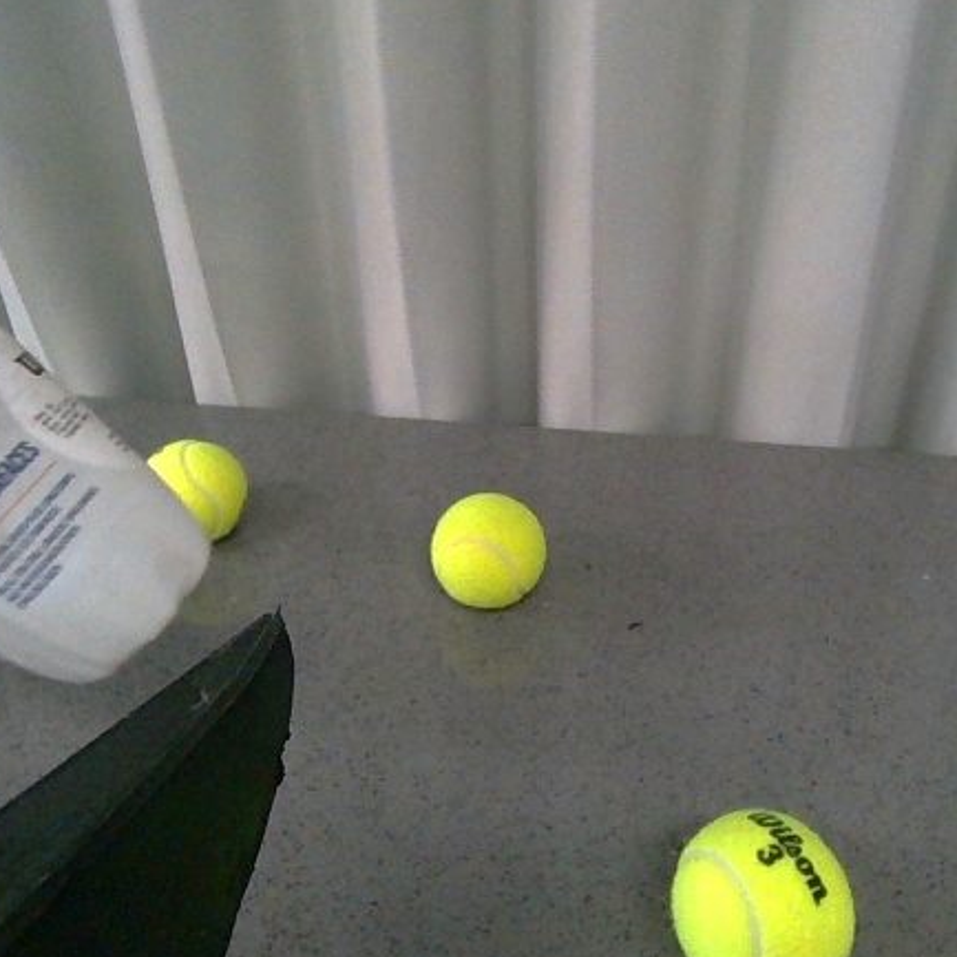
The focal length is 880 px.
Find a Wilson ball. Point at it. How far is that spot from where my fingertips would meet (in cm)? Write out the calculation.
Where the fingertips would meet: pixel (642, 646), depth ≈ 10.0 cm
Wilson ball: pixel (761, 885), depth ≈ 29.9 cm
Forward = object depth - fingertip depth = 29.9 - 10.0 = 19.9 cm
Right of the fingertips ≈ 5.6 cm
Down from the fingertips ≈ 12.7 cm
Straight-line distance = √(forward² + right² + down²) = √(19.9² + 5.6² + 12.7²) = 24.3 cm
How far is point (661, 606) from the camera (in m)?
0.526
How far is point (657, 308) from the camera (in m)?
0.663
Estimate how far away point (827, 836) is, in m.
0.394
